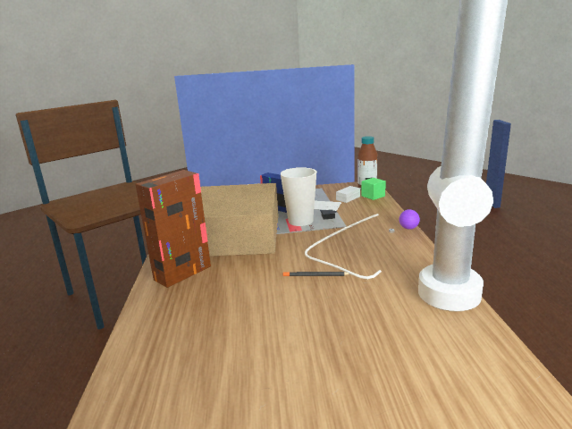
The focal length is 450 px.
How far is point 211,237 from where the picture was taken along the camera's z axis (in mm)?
823

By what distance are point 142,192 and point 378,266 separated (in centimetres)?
40.7

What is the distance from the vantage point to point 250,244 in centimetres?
82.7

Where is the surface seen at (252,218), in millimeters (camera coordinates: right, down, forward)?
(-60, 7, 808)

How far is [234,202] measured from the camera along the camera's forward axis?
2.865 ft

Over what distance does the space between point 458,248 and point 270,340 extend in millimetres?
284

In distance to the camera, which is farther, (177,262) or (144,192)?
(177,262)

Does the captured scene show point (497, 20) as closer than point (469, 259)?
Yes

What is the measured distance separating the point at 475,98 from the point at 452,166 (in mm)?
88

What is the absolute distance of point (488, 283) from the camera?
2.00 meters

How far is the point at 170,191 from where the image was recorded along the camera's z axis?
0.71 meters

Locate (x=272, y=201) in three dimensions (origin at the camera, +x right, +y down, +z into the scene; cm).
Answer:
(-2.7, -2.5, 86.6)

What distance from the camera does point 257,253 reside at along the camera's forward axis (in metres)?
0.83

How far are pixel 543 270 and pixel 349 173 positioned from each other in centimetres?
118.6

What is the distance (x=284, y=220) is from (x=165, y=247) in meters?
0.32

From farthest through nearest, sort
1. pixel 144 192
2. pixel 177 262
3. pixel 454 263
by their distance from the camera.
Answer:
pixel 177 262
pixel 144 192
pixel 454 263

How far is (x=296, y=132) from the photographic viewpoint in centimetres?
148.2

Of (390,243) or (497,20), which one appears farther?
(390,243)

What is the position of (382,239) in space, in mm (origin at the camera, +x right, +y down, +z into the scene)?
(187, 49, 866)

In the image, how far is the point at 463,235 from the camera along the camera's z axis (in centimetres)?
60.8

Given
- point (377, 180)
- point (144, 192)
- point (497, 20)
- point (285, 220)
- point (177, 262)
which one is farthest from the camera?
point (377, 180)

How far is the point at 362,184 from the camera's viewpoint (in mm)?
1088

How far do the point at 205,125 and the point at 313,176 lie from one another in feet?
2.17
